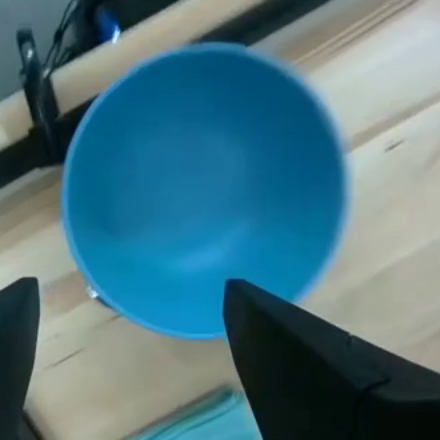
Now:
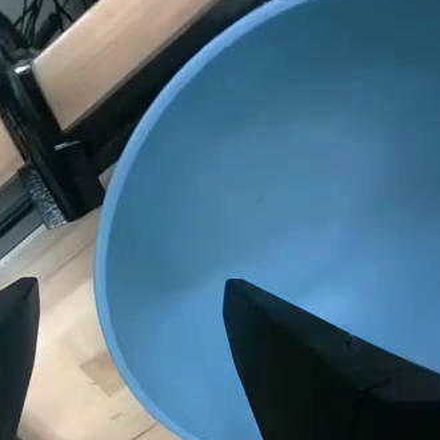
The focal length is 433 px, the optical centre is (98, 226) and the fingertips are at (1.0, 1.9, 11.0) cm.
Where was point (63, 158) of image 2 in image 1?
[57, 128]
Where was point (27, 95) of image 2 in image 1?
[46, 84]
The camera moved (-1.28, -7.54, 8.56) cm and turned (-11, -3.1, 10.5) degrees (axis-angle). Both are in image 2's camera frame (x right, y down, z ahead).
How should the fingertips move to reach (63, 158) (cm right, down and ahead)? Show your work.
Same point in image 1: (57, 128)
Lens distortion: small
Corrected for the turn = (57, 128) rotated by (11, 3.1, -10.5) degrees = (53, 44)
Parallax in y = 44 - 158 = -114 px
Pixels from centre = 44 - 226 = -182 px
Depth = (focal length * move down - pixels from centre * move ahead) / parallax = (433 * (-7.54) - (-182) * 8.56) / (-114) = (-3264.82 - (-1557.92)) / (-114) = -1706.9 / (-114) = 15.0 cm
Right of the camera = (x - centre x) * depth / focal length = (63 - 98) * 15.0 / 433 = -1.2 cm
Down from the camera = (y - centre y) * depth / focal length = (158 - 226) * 15.0 / 433 = -2.4 cm
Offset = (right, down, depth) - fingertips = (-1.2, -2.4, 15.0) - (1.0, 1.9, 11.0) = (-2.2, -4.3, 4.0) cm
Between the fingers? no
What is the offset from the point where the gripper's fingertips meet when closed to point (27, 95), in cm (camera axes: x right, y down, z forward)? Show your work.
Same point in image 1: (46, 84)
Lens distortion: small
Corrected for the turn = (46, 84) rotated by (11, 3.1, -10.5) degrees = (31, -3)
Parallax in y = -3 - 95 = -98 px
Pixels from centre = -3 - 226 = -229 px
Depth = (focal length * move down - pixels from centre * move ahead) / parallax = (433 * (-7.54) - (-229) * 8.56) / (-98) = (-3264.82 - (-1960.24)) / (-98) = -1304.58 / (-98) = 13.3 cm
Right of the camera = (x - centre x) * depth / focal length = (27 - 98) * 13.3 / 433 = -2.2 cm
Down from the camera = (y - centre y) * depth / focal length = (95 - 226) * 13.3 / 433 = -4.0 cm
Offset = (right, down, depth) - fingertips = (-2.2, -4.0, 13.3) - (1.0, 1.9, 11.0) = (-3.2, -5.9, 2.3) cm
Between the fingers? no
